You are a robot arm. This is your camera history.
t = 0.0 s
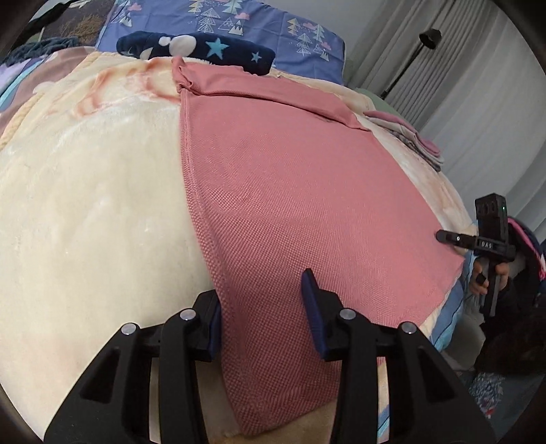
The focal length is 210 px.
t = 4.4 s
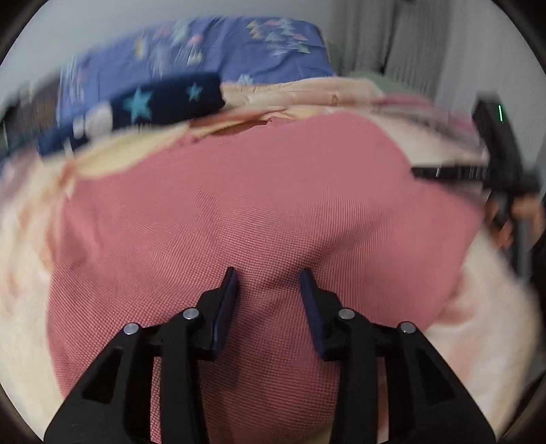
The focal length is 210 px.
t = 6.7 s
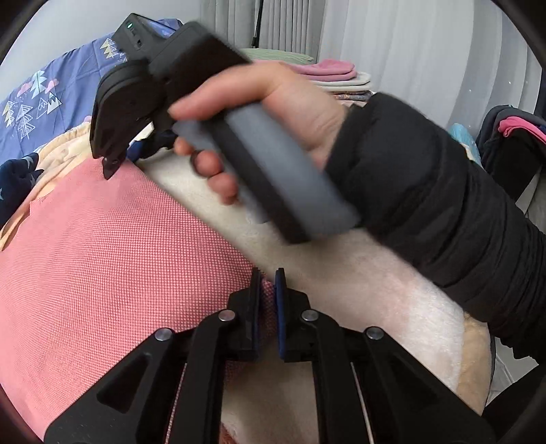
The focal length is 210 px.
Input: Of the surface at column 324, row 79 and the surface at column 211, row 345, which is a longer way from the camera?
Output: The surface at column 324, row 79.
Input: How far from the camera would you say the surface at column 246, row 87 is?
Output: 8.0 cm.
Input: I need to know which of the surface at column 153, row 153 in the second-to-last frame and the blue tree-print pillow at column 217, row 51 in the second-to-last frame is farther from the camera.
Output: The blue tree-print pillow at column 217, row 51 in the second-to-last frame.
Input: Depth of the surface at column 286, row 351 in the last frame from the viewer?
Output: 6.6 cm.
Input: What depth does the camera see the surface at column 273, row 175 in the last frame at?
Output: 8.8 cm.
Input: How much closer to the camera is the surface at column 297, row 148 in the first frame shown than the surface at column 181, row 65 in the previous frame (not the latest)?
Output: 47.1 cm.
